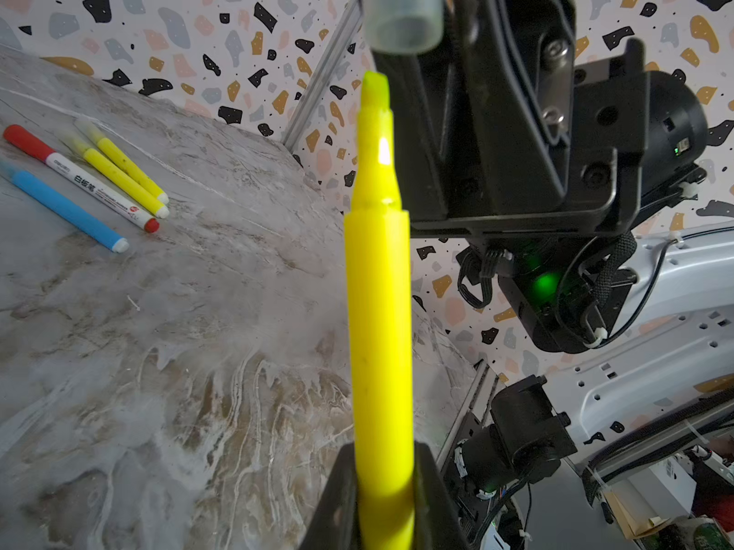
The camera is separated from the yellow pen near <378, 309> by 7.0cm.
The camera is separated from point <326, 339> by 41.4cm.
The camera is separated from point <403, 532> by 7.3cm.
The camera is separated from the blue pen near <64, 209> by 30.9cm.
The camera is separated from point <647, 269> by 21.2cm.
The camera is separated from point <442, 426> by 43.8cm.
